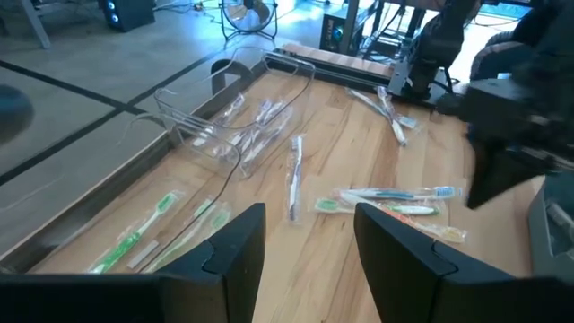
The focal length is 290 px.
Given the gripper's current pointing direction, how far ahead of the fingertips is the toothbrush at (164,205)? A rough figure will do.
~25 cm
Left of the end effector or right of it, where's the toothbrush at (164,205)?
left
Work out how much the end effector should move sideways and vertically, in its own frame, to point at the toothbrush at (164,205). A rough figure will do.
left: 18 cm, down: 13 cm
